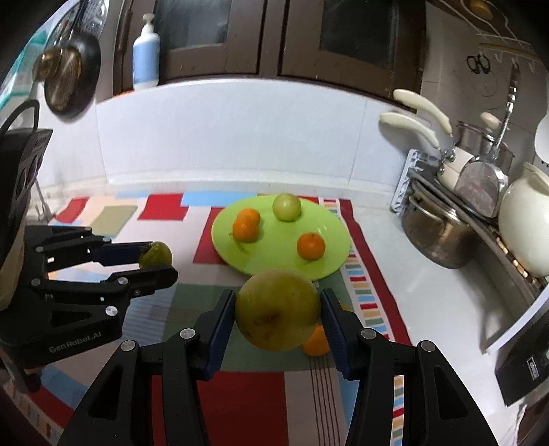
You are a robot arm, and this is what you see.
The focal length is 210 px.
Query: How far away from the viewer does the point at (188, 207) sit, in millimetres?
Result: 395
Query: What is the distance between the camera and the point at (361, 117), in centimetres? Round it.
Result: 36
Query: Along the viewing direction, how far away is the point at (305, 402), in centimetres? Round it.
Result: 15
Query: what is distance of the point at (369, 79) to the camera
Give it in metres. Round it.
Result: 0.35
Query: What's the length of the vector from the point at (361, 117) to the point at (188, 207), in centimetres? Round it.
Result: 40
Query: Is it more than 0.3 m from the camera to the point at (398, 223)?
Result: yes
